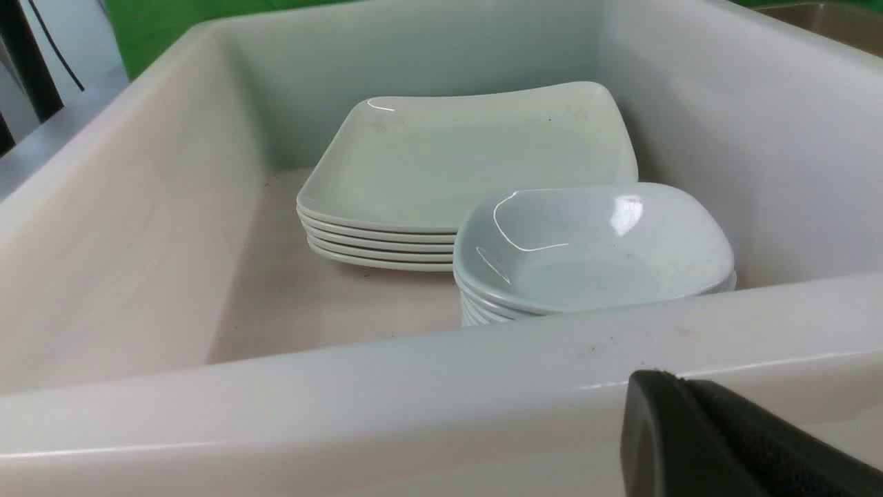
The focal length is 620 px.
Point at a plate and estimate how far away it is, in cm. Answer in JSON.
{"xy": [424, 152], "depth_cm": 50.6}
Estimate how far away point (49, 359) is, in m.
0.25
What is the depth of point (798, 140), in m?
0.33
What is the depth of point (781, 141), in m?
0.34
